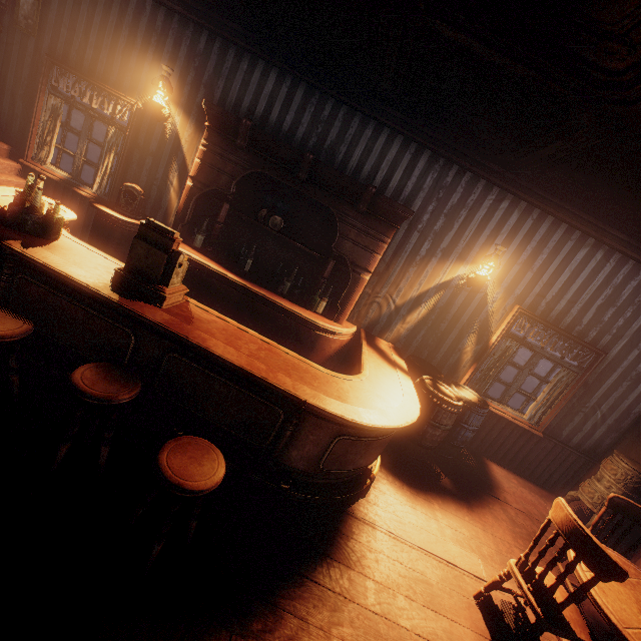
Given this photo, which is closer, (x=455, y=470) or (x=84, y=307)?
(x=84, y=307)

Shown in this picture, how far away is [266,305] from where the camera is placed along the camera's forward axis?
14.9 feet

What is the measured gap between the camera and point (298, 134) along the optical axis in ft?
15.4

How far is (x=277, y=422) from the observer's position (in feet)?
8.70

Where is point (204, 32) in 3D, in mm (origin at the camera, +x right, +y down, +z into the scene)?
(-1630, -4057, 4516)

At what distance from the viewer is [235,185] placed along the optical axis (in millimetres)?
4602

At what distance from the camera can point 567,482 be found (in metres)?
5.54

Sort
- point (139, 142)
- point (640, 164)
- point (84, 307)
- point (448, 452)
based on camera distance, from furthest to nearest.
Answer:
point (139, 142)
point (448, 452)
point (640, 164)
point (84, 307)

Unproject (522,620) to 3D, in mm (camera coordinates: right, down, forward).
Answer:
(1802, 2678, 2861)

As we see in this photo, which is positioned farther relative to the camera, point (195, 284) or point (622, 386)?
point (622, 386)

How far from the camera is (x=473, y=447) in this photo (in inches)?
220

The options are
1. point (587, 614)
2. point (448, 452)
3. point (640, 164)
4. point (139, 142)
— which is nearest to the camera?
point (640, 164)

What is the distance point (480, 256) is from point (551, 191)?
1.17 meters

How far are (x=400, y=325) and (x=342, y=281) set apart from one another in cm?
119

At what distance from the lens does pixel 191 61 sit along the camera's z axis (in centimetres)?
462

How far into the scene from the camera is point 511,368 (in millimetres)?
11992

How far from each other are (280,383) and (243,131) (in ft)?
11.6

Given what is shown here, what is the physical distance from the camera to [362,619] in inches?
87.6

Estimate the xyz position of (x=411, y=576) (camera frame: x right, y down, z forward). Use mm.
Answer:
(769, 2172, 2721)

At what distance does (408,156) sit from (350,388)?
11.5 ft

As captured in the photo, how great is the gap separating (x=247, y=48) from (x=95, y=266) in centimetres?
379

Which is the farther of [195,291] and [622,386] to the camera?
[622,386]

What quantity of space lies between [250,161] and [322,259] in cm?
171
